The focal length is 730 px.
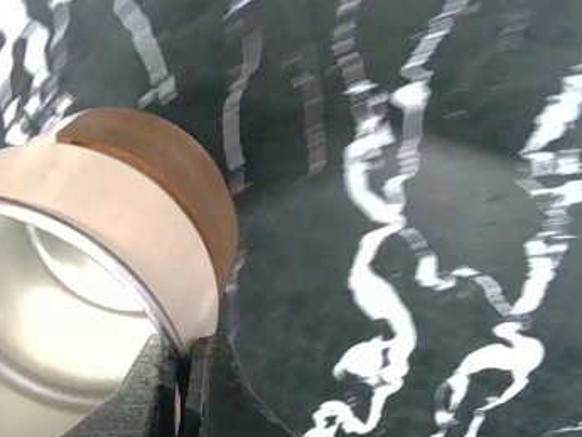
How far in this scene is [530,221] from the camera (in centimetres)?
22.3

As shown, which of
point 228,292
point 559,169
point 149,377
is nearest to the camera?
point 149,377

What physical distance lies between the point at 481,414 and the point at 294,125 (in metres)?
0.119

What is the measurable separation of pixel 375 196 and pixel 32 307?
11.1 centimetres

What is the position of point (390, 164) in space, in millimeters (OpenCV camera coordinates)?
(30, -16, 230)

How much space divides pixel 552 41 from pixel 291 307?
12.2cm

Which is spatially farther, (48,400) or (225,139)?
(225,139)

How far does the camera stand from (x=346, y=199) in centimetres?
23.9

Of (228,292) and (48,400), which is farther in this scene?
(228,292)

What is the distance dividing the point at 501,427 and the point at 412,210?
0.281ft

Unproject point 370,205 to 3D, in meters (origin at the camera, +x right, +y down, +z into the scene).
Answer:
(0.025, -0.004, 0.237)

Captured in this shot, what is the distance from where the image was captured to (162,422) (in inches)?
3.69

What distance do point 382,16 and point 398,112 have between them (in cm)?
2.8

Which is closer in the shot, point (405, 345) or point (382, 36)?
point (382, 36)

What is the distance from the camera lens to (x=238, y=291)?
0.269m

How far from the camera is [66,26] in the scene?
0.247 metres

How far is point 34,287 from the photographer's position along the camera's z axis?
181 millimetres

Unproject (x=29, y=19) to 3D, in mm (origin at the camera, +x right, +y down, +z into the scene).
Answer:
(-91, -69, 250)

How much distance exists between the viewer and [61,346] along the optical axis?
181 millimetres

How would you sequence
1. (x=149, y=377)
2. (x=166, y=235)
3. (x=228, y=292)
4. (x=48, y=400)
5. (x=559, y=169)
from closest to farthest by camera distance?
(x=149, y=377), (x=166, y=235), (x=48, y=400), (x=559, y=169), (x=228, y=292)

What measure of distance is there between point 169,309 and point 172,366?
1.4 cm

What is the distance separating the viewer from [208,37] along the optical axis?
0.232 m

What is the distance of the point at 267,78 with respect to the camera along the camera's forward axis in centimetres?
23.1
